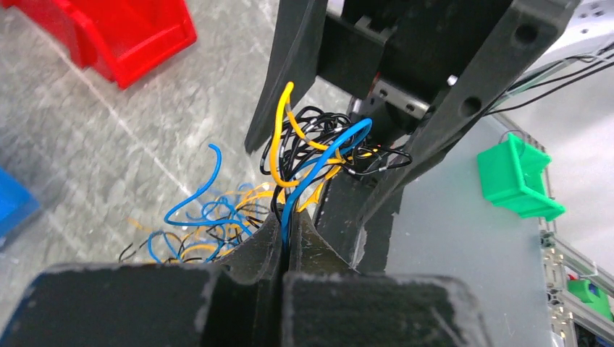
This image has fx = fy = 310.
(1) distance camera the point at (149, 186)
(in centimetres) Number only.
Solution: 32.1
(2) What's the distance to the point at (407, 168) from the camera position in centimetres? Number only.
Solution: 15.6
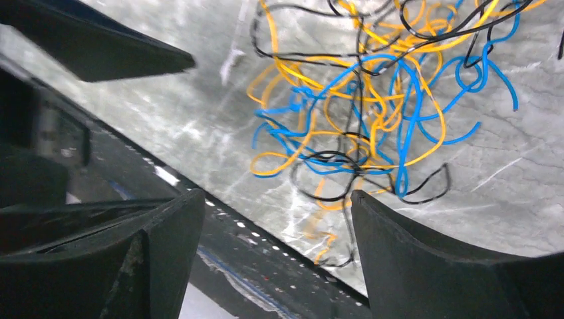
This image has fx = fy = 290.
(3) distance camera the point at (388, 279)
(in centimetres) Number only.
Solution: 9.2
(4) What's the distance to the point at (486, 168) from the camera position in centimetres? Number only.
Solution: 16.8
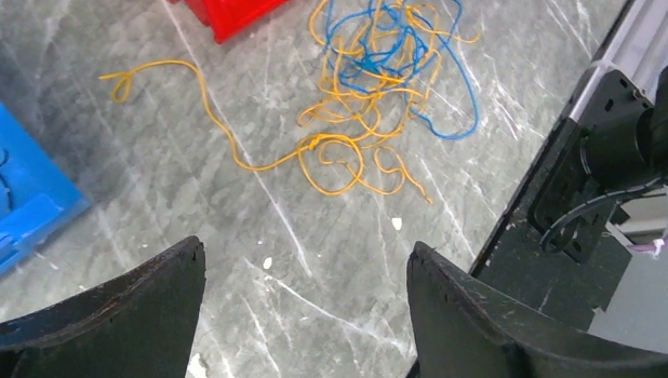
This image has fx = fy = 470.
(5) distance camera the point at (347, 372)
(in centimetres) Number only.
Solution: 33.0
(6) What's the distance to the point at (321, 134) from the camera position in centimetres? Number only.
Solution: 35.7
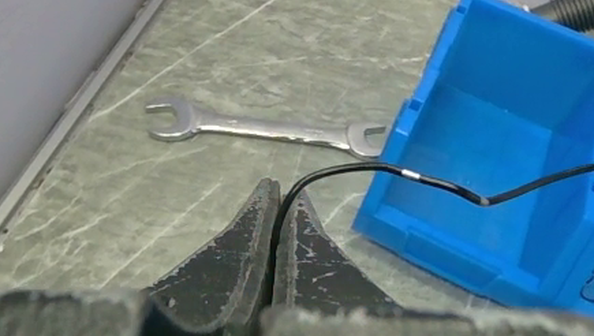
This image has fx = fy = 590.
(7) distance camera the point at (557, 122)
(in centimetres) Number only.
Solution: 58.0
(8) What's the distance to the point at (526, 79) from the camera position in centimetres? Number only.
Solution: 56.1
